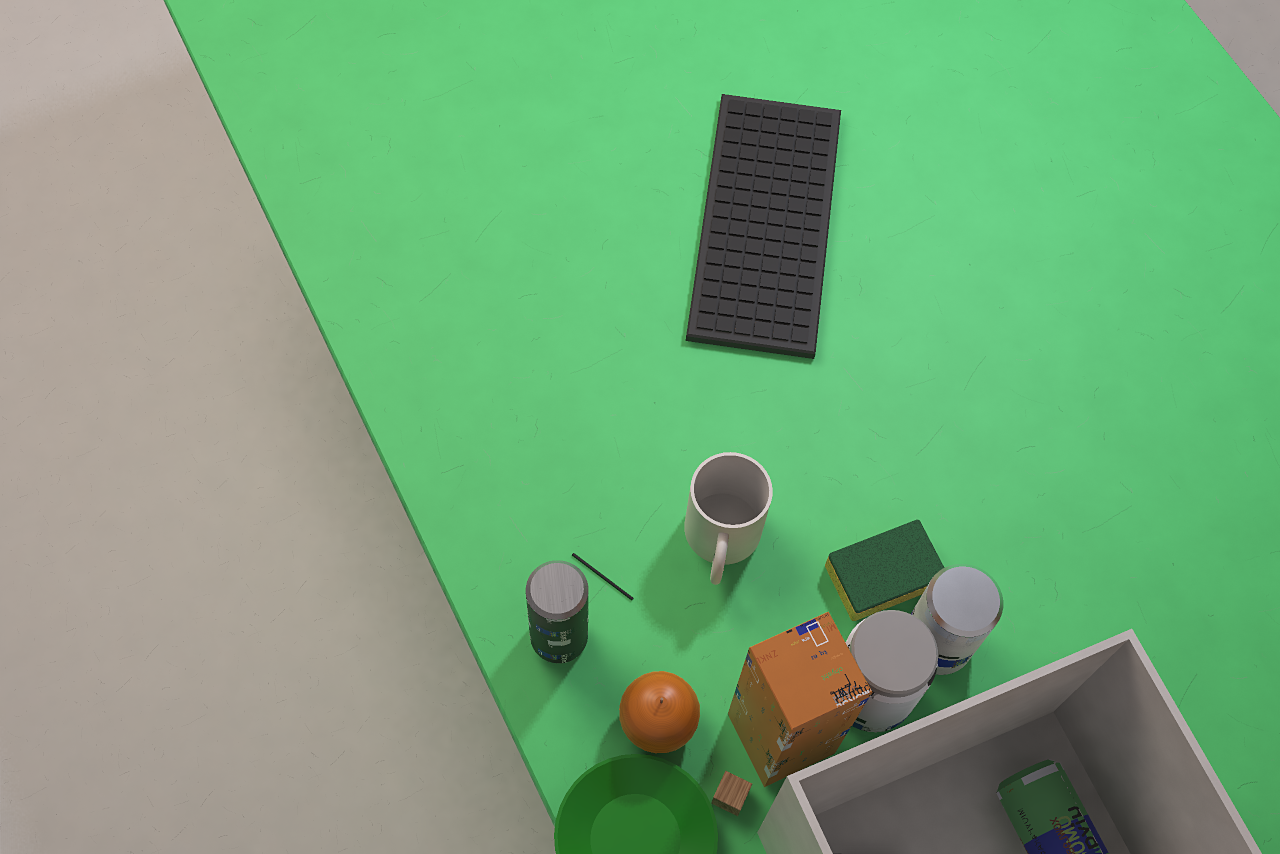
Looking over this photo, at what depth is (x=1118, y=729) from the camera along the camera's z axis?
1301 mm

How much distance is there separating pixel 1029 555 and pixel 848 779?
341 mm

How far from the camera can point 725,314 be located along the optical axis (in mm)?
1569

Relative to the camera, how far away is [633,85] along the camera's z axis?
1705mm

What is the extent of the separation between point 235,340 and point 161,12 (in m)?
0.63

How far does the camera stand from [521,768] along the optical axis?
6.660 ft

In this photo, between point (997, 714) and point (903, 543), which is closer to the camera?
point (997, 714)

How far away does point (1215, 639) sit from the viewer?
57.37 inches

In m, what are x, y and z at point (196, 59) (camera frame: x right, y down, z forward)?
(-0.482, -0.399, 1.700)

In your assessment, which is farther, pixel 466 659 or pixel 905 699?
pixel 466 659

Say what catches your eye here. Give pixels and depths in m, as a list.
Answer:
- keyboard [765,227]: 1.617 m
- jar [892,666]: 1.308 m

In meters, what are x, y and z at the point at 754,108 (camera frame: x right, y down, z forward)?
(0.123, -0.341, 1.677)

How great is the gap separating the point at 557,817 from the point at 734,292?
0.55 metres

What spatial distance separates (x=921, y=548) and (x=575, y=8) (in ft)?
2.40

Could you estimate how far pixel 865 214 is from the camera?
164.4 cm

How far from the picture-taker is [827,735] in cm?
129.6

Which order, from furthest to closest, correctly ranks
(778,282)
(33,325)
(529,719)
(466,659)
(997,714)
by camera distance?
1. (33,325)
2. (466,659)
3. (778,282)
4. (529,719)
5. (997,714)

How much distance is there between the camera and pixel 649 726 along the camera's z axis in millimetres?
1343
